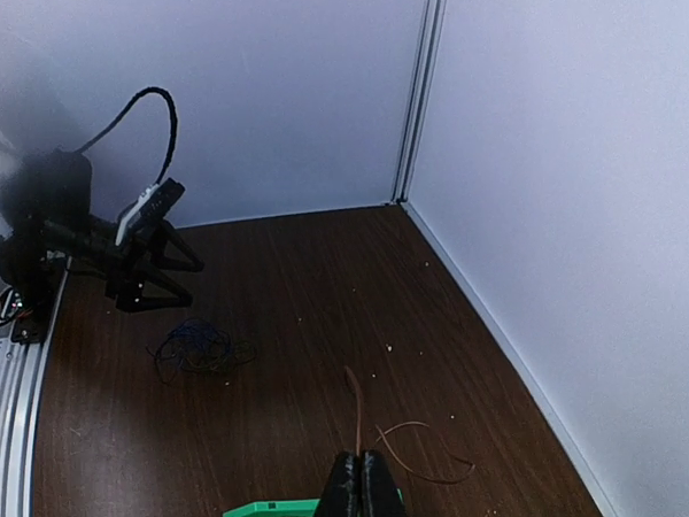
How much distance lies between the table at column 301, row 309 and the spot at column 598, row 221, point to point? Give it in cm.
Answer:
44.7 centimeters
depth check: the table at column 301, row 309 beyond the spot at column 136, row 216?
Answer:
yes
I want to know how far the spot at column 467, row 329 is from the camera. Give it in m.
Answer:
0.604 meters
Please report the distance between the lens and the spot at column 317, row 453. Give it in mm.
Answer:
430 millimeters
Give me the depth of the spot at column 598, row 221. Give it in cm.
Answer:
41.0 centimeters
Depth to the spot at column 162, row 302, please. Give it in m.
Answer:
0.409 meters
